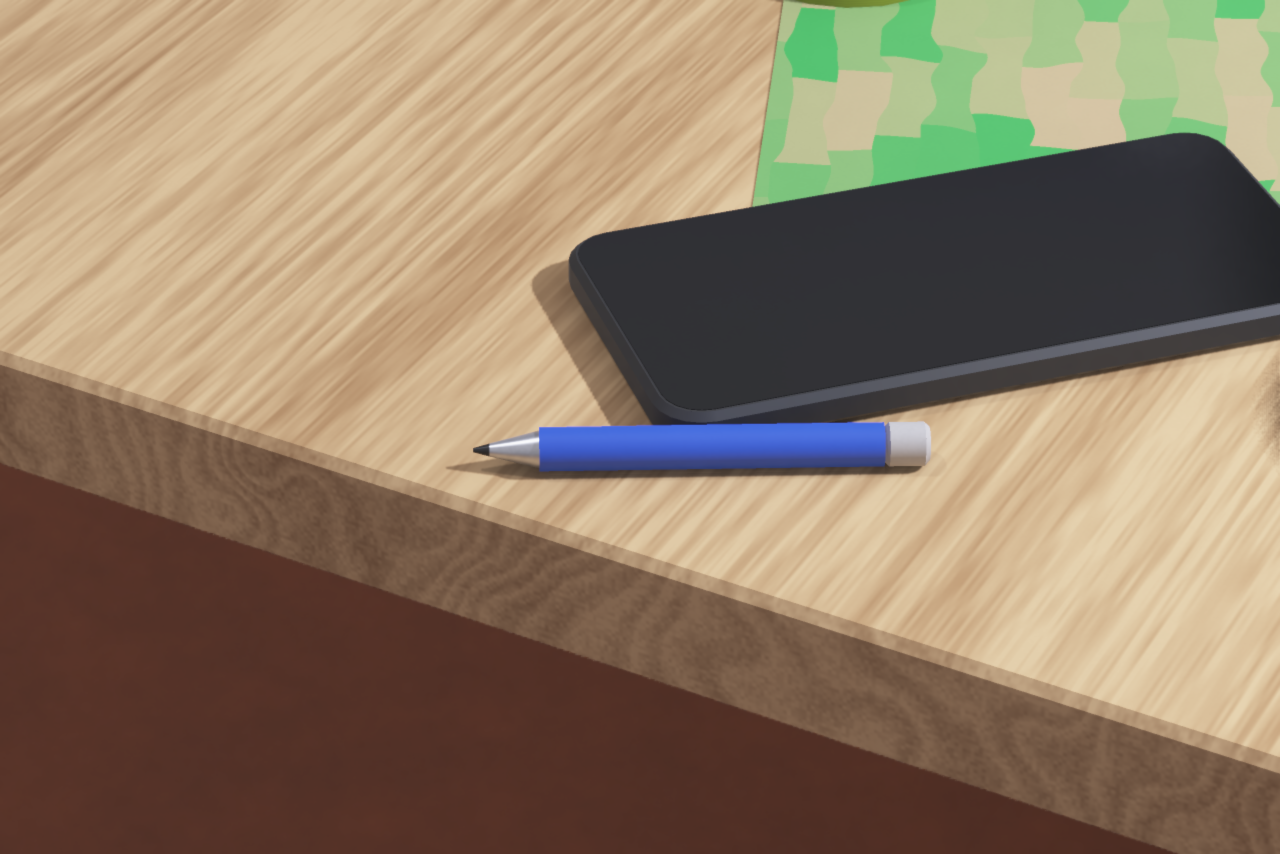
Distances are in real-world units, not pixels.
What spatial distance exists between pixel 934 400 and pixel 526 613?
0.094 metres

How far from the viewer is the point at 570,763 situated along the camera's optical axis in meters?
1.896

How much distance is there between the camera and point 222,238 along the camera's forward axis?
0.841m

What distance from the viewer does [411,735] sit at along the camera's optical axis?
1913 millimetres

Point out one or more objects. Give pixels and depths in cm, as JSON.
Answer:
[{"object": "phone", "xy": [937, 284], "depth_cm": 81.0}]

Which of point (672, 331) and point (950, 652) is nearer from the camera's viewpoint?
point (950, 652)

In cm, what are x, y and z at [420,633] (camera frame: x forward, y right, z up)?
(198.1, -11.1, -10.4)

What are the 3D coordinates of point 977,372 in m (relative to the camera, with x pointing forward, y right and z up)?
(0.786, 0.068, 0.011)

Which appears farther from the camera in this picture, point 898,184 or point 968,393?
point 898,184

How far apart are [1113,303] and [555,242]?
12.2 centimetres

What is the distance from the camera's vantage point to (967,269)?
815 mm

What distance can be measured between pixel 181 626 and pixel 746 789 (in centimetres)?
31.1

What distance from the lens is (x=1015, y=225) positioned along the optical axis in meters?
0.829

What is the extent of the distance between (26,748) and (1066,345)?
3.904ft

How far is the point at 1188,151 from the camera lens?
33.65 inches

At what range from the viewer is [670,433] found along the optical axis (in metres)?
0.766

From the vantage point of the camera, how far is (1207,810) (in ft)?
2.327

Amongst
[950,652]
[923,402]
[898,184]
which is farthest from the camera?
[898,184]
